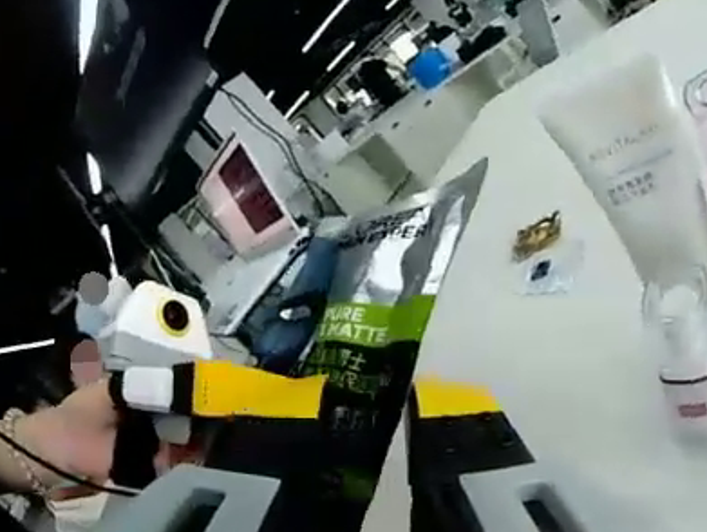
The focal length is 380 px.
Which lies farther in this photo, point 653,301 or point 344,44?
point 344,44

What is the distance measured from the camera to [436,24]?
4.802 m

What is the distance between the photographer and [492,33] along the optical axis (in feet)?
6.852

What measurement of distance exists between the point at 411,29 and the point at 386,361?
5.915 m

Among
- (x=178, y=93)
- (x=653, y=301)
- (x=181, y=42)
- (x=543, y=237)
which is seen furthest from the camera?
(x=178, y=93)

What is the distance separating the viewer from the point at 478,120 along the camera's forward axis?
3.261 ft

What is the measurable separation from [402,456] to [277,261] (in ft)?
1.575

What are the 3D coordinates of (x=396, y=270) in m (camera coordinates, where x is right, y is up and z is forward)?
(0.016, -0.002, 0.140)

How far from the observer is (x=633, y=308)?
23.5cm

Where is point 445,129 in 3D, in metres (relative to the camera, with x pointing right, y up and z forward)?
(0.692, 1.012, 2.667)

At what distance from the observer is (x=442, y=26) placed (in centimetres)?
477.5

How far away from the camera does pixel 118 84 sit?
63.3 cm

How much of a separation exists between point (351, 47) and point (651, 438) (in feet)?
19.056

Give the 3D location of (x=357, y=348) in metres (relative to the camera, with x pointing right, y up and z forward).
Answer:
(0.001, -0.030, 0.135)

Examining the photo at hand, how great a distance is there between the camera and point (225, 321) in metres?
0.670

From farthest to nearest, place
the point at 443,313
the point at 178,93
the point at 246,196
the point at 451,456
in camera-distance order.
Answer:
1. the point at 246,196
2. the point at 178,93
3. the point at 443,313
4. the point at 451,456

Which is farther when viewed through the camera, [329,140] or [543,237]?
[329,140]

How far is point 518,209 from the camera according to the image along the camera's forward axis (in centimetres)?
48.6

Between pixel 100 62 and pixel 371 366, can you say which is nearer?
pixel 371 366

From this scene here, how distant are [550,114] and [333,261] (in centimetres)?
11.8

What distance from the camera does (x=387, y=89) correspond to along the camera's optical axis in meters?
4.455

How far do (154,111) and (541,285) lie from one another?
28.35 inches

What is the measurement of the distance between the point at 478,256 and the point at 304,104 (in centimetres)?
540.1
